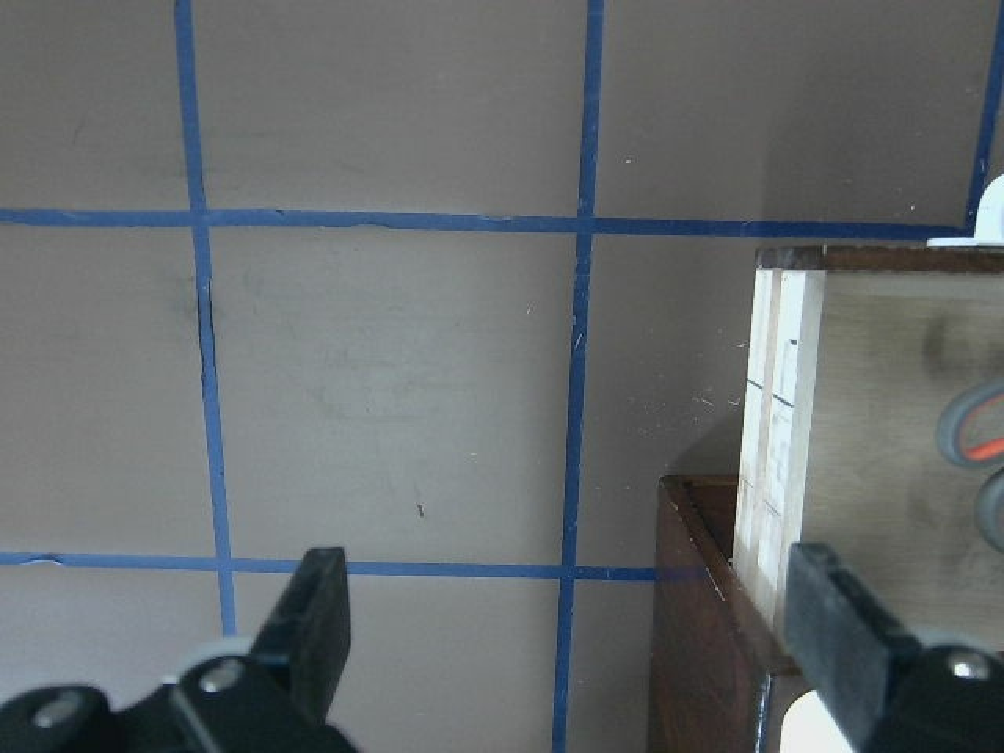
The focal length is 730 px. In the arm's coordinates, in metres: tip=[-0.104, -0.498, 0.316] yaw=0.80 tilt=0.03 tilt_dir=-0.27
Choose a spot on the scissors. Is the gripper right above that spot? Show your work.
Scissors: at (974, 400)
Going straight down, the gripper lands at: (537, 322)
Offset right in the image: about 0.203 m
Offset up in the image: about -0.021 m
Image right, in the arm's axes = (cos(yaw), sin(yaw)) = (cos(0.80), sin(0.80)) = (0.697, 0.717)
Image up, in the arm's axes = (-sin(yaw), cos(yaw)) = (-0.717, 0.697)
Move = offset right * image right + offset up * image up = 0.203 * (0.697, 0.717) + (-0.021) * (-0.717, 0.697) = (0.157, 0.131) m
Target = tip + move = (-0.104, -0.498) + (0.157, 0.131) = (0.053, -0.367) m
Distance to move = sqrt(0.157^2 + 0.131^2) = 0.204 m
Lined up (within 0.02 m)? 0.204 >= 0.02, so no
